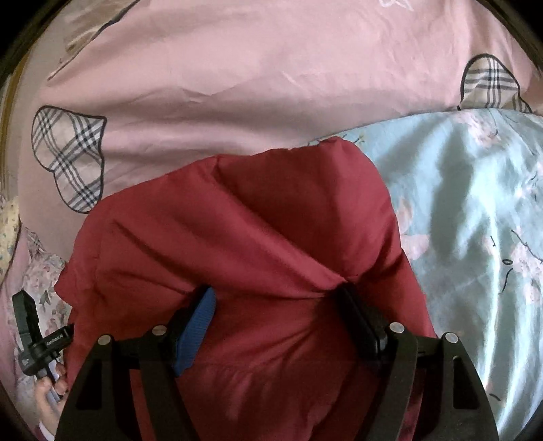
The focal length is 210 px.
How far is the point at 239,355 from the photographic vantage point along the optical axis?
0.305 ft

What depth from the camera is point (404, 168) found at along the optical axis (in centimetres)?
14.0

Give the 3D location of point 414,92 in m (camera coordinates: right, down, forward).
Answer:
(0.137, -0.138, 0.136)

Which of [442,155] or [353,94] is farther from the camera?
[353,94]

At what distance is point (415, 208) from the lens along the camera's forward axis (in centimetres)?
12.8

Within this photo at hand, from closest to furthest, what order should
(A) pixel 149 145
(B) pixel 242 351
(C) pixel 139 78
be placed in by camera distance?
(B) pixel 242 351
(C) pixel 139 78
(A) pixel 149 145

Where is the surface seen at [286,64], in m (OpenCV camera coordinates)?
(0.009, -0.138, 0.132)

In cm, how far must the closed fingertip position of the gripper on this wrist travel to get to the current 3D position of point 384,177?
11.8

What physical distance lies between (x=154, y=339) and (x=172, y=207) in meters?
0.07

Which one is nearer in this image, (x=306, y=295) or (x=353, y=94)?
(x=306, y=295)

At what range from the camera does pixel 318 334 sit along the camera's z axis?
0.319ft

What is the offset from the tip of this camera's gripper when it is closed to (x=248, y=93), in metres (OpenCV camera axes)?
(-0.024, -0.154, 0.018)

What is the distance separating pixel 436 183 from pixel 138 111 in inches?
10.84

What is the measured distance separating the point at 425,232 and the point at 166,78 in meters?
0.25

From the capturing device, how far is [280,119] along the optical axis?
17.3 cm

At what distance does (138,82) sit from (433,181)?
0.891 ft

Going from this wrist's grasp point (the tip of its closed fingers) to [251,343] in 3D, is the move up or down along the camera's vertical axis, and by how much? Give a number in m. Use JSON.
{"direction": "down", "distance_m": 0.021}

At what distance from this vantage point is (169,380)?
1.92 inches

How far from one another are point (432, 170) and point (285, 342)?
0.16 meters

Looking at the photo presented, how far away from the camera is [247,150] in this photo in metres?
0.20

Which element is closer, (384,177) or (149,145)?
(384,177)

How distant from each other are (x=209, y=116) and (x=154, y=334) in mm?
180

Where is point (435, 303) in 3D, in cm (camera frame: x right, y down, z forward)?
(10.5, 4.7, 10.1)

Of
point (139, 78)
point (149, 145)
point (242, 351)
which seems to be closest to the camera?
point (242, 351)

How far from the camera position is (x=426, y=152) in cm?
13.3

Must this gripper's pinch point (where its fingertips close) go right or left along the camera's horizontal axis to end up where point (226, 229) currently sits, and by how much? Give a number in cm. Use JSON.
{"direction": "left", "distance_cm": 2.5}

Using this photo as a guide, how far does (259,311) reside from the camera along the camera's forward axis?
107mm
